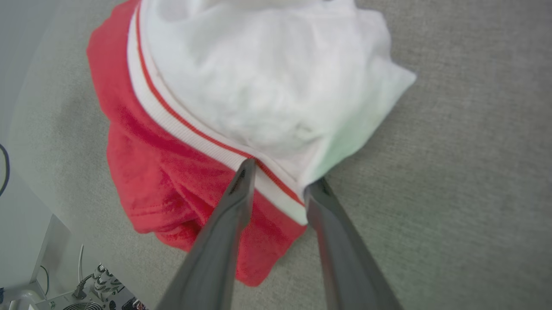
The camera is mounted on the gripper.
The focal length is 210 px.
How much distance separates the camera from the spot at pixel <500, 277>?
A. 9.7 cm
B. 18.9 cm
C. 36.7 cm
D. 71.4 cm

A

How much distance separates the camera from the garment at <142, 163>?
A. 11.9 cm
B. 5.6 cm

A

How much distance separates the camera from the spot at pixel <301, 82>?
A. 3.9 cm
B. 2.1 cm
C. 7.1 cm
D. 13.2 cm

C

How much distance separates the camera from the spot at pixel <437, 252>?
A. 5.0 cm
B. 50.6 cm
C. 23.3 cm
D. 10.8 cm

D

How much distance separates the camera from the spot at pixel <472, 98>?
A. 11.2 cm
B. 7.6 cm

A

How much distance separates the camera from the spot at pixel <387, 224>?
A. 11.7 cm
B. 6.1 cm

A

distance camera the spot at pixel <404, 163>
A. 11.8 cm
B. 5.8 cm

A

